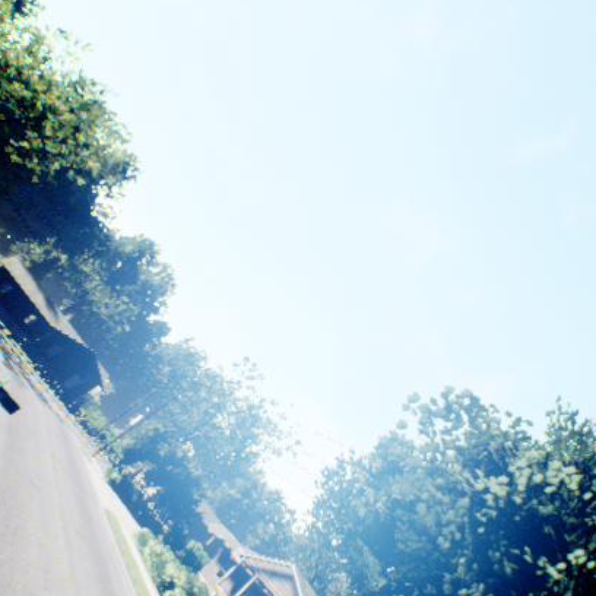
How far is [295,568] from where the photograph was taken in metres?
29.1

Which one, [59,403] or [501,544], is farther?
[59,403]

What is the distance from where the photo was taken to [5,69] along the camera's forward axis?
55.2 metres

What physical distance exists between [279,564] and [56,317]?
5242 cm

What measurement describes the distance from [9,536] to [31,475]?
6846mm

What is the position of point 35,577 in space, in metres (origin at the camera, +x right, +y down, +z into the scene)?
(-6.12, 6.57, 10.35)

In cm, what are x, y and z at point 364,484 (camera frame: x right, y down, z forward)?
(321, 897, 2131)

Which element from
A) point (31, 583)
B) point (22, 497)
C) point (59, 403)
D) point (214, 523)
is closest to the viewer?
point (31, 583)

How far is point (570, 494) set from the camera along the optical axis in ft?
40.9

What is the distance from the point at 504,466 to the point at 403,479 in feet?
22.7

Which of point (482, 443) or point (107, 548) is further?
point (107, 548)

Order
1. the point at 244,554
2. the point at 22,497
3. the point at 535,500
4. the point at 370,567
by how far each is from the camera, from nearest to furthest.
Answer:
the point at 535,500 → the point at 22,497 → the point at 370,567 → the point at 244,554

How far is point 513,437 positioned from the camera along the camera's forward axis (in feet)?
44.3

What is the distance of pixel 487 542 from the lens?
44.1 ft

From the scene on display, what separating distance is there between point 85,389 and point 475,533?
6538 cm

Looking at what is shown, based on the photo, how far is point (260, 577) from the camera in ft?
100

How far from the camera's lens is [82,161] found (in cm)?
5306

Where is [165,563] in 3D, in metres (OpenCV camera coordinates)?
(-6.99, 14.13, 23.39)

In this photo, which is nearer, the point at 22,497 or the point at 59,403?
the point at 22,497

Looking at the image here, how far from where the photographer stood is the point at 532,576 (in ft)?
38.5

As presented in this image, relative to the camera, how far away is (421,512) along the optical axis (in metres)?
15.8

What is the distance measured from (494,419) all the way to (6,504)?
653 inches

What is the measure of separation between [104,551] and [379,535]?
11742 millimetres
